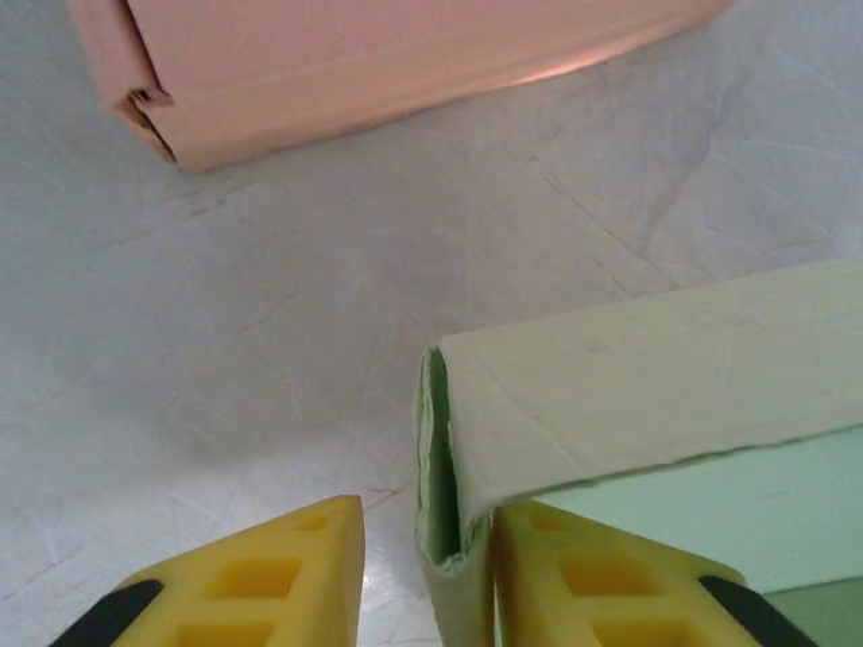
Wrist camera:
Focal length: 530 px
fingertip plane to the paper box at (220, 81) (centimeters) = 1.7
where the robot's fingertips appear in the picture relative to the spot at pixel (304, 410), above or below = below
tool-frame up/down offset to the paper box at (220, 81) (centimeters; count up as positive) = 7.1
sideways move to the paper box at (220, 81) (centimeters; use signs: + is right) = -3.0
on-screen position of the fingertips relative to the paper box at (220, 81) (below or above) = below
